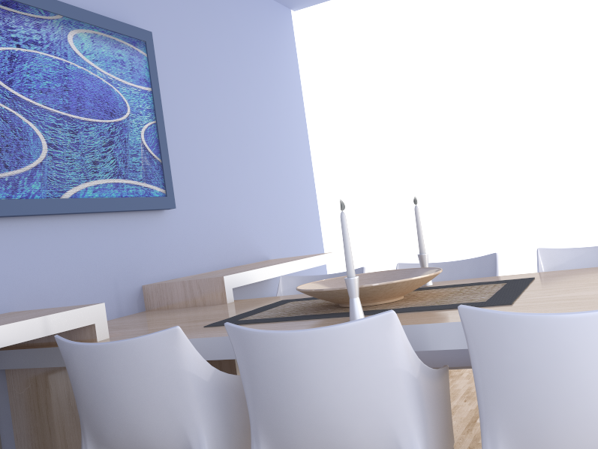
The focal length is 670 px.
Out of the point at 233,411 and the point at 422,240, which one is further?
the point at 422,240

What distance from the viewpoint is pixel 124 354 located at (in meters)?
1.71

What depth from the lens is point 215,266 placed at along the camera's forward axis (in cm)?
373

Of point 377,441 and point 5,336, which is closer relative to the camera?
point 377,441

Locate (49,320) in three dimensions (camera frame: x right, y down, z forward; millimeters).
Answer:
(-769, 295, 2035)

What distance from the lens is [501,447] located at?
1388 millimetres

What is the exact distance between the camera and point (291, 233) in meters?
4.65

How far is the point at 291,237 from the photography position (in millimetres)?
4636

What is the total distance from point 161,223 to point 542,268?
5.92ft

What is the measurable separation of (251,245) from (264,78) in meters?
1.22

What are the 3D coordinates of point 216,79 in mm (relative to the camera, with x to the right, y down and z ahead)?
(-498, -870, 4006)

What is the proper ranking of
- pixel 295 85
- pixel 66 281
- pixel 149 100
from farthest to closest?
pixel 295 85
pixel 149 100
pixel 66 281

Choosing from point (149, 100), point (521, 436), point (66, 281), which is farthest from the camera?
point (149, 100)

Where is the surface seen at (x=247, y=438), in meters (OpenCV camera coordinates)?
(-0.15, 0.61, 1.90)

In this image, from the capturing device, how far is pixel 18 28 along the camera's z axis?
8.47 ft

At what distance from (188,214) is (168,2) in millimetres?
1175

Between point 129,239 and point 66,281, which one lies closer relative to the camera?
point 66,281

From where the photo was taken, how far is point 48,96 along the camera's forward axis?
105 inches

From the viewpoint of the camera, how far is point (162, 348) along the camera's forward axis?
1.70 meters

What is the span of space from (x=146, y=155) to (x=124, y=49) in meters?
0.51

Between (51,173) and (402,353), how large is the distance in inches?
69.1

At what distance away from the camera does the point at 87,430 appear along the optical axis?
1875mm

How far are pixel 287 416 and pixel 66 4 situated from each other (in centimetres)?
212
